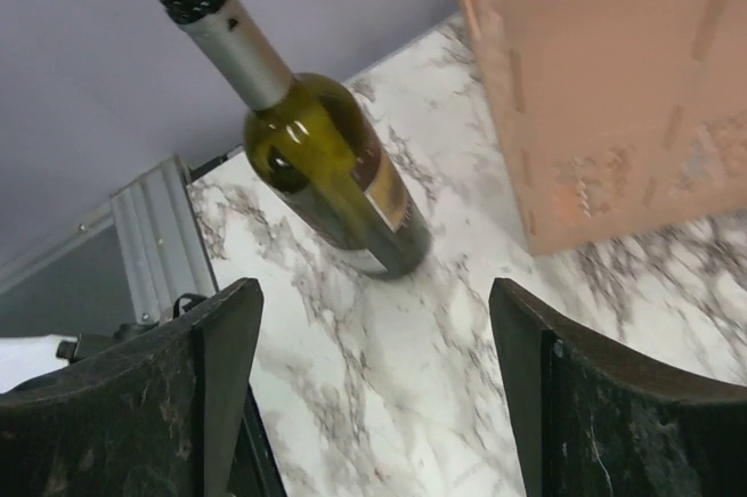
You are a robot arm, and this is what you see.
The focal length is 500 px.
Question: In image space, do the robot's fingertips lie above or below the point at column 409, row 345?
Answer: The robot's fingertips appear above the point at column 409, row 345 in the shot.

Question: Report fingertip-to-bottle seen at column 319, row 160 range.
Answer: approx 14.1 cm

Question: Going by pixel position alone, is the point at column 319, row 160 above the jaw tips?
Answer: Yes.

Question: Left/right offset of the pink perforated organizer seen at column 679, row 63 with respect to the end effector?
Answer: Roughly 13.3 cm right for the pink perforated organizer.

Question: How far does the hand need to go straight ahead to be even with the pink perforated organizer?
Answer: About 11.6 cm along the axis.

